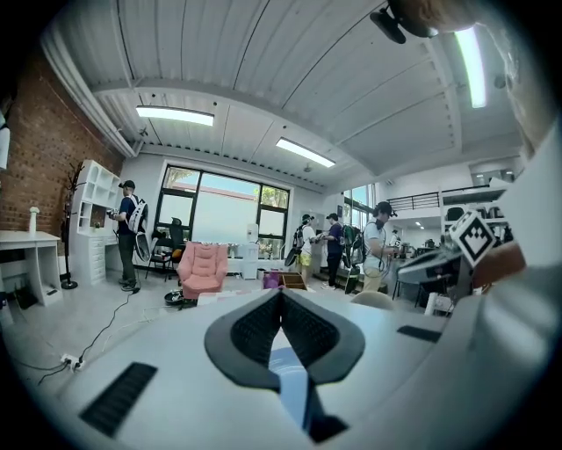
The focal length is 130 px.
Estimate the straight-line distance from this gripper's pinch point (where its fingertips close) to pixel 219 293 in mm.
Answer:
606

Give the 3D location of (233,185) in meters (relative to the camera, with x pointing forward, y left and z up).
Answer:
(3.518, 1.327, 1.077)

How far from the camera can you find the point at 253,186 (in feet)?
12.432

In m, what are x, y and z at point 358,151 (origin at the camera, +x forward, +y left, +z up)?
(2.304, -1.611, 1.501)

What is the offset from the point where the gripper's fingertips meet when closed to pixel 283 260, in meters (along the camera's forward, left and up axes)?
(3.648, -0.068, -1.000)

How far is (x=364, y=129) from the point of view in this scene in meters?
1.704

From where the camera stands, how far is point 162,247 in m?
2.451

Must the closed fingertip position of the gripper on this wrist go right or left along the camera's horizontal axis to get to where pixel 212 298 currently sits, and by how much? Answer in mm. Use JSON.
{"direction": "left", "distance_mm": 311}

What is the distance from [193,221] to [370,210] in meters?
7.024

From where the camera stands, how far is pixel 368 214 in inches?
219.58

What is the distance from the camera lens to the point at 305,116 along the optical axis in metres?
1.700

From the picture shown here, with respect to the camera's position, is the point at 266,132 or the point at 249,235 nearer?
the point at 266,132

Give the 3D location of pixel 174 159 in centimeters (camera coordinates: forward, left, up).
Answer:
(254.8, 260.6, 159.2)

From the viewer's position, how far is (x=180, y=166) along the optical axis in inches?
111.17

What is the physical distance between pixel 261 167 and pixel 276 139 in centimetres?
123.3

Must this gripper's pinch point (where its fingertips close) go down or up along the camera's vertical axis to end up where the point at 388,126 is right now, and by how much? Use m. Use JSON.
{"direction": "up", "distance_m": 1.624}

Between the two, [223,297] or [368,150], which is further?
[368,150]

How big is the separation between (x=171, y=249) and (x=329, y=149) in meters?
4.173

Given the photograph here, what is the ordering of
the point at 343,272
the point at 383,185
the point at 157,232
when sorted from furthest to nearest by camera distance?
the point at 383,185 > the point at 343,272 > the point at 157,232

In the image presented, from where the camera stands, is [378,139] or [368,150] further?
[368,150]

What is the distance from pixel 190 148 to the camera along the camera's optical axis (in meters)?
2.557

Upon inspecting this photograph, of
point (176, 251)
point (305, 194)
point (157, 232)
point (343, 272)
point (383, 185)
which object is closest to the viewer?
point (176, 251)

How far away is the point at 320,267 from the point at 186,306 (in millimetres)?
3548

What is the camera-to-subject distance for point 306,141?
232.6cm

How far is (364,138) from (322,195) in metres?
2.715

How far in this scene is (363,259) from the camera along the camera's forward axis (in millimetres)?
1426

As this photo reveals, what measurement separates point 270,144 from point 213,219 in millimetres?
2290
